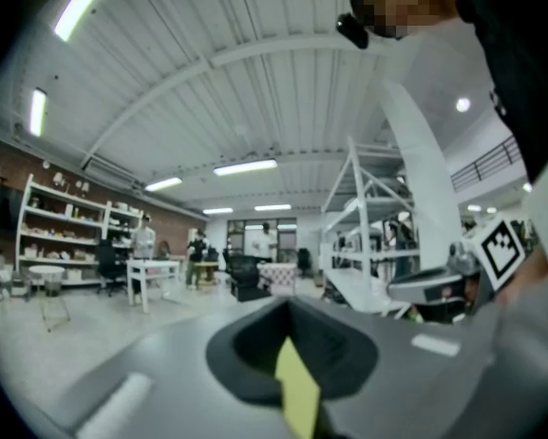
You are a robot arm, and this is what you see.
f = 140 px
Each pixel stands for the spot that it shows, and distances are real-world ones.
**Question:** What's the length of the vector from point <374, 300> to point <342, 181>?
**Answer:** Approximately 4.2 ft.

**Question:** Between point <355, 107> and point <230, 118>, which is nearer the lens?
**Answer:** Point <355, 107> sits closer.

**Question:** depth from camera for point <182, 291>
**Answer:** Looks like 9.6 ft.

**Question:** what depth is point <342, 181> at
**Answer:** Its depth is about 5.0 ft.

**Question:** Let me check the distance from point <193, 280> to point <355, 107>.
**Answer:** Around 15.4 ft, point to point.

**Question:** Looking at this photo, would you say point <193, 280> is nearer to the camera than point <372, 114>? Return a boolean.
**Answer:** False

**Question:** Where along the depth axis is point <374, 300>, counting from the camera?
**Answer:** I'd say 2.9 ft.

